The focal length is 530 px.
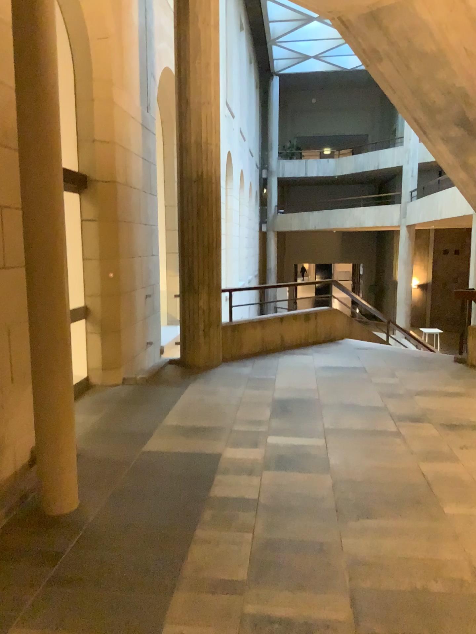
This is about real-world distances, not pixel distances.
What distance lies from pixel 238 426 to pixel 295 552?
1.83 metres

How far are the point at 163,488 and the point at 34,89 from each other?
2.40 m

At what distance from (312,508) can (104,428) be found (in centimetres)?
199

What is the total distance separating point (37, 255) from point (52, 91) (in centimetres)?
85

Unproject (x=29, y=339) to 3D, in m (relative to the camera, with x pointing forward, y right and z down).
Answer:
(3.00, -1.17, 0.17)

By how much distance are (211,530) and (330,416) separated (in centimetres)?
210

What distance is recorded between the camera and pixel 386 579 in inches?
94.8

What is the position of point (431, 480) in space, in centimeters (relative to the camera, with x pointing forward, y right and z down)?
(340, 125, 110)

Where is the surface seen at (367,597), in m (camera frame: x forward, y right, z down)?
(2.29, 0.56, 1.24)

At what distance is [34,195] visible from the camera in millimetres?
2859

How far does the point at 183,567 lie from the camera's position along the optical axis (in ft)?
8.16

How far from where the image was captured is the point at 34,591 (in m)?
2.29

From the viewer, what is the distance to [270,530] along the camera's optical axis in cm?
281

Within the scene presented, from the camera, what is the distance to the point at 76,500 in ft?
10.1

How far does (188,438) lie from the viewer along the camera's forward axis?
4125 millimetres

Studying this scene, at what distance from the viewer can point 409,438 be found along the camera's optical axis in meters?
4.12

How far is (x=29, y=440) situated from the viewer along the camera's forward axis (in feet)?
11.8
